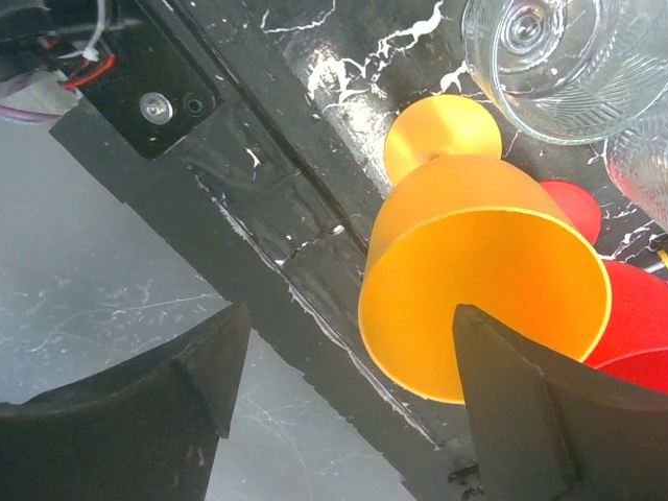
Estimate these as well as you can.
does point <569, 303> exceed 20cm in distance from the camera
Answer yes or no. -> no
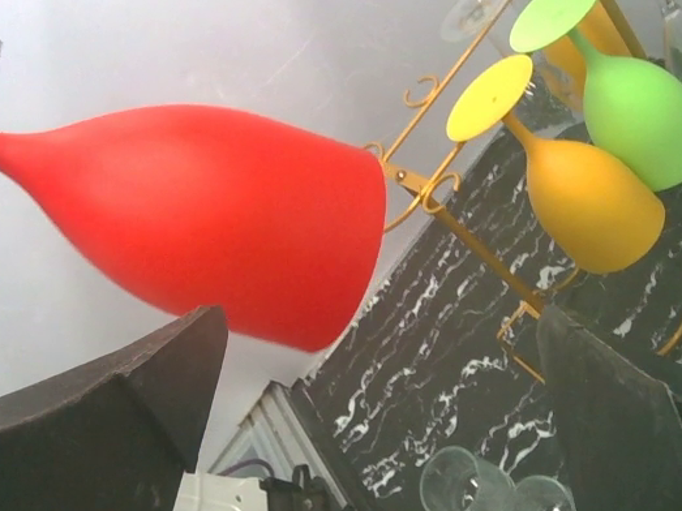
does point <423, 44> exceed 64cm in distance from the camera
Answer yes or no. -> yes
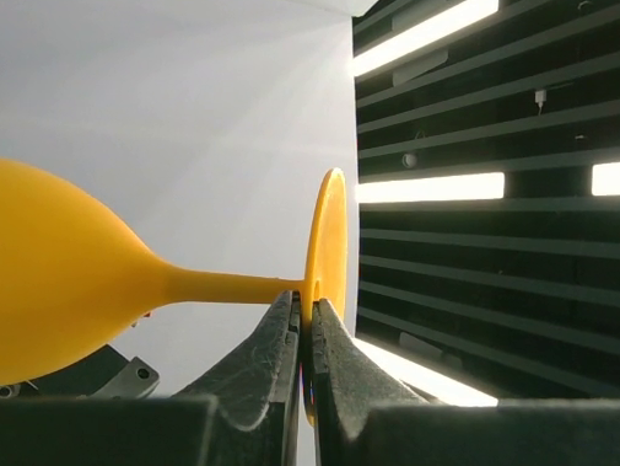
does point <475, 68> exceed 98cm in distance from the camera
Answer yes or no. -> yes
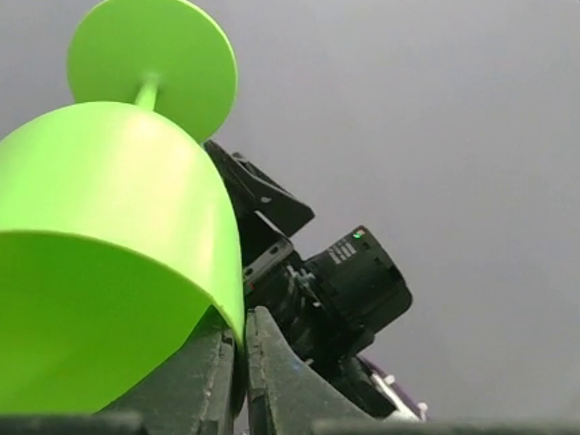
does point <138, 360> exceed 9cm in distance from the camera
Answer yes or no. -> yes
